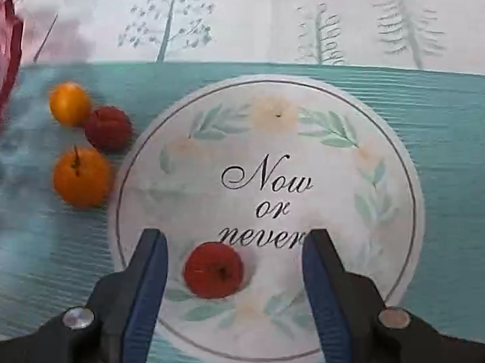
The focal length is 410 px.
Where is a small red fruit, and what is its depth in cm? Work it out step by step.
Position in the image: (213, 269)
Edges: (182, 270), (245, 270)
Apparent size = 245 - 182 = 63 px
Physical size: about 3.4 cm
Distance from the camera = focal length * physical size / apparent size = 410 * 3.4 / 63 = 22.1 cm
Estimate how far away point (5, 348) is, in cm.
6.9
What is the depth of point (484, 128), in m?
0.267
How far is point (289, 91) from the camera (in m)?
0.302
